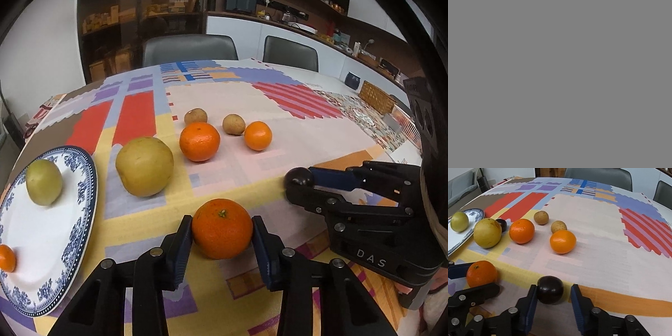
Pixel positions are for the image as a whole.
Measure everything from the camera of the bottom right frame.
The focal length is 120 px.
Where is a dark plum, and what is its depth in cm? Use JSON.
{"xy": [550, 289], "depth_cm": 10.9}
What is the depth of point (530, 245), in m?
0.180
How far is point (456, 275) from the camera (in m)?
0.112
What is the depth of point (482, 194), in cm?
41.2
